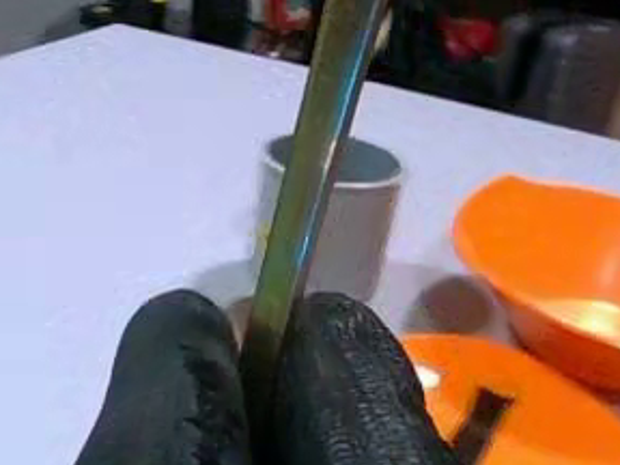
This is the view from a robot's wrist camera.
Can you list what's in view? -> Two black gripper fingers, a shiny metallic rod, a grey cup, an orange bowl and another orange dish on a white table, with a dark cluttered background.
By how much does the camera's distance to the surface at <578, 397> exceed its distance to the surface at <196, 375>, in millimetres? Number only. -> 334
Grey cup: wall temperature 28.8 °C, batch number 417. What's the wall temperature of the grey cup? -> The grey cup's wall temperature is 28.8 °C.
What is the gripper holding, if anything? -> It's holding a shiny metallic rod, which could be a utensil handle, between its two fingers.
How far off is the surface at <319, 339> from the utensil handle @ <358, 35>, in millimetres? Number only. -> 28
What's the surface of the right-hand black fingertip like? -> It has a rough, ridged texture.
